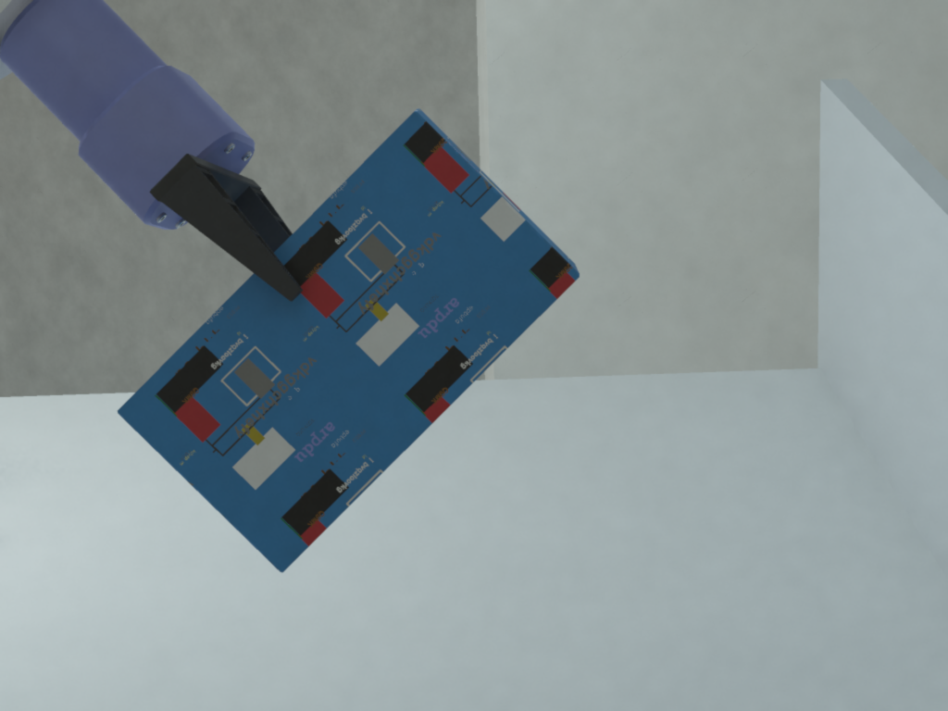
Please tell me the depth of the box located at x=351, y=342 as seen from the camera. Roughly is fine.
Roughly 114 cm.
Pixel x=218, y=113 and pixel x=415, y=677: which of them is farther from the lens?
Pixel x=415, y=677.
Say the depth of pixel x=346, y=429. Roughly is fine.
Roughly 115 cm.
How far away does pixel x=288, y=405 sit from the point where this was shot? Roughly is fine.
Roughly 115 cm.
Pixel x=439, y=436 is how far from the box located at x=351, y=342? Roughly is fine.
Roughly 90 cm.
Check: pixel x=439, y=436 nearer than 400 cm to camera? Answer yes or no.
Yes.
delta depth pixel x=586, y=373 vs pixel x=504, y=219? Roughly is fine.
Roughly 148 cm.
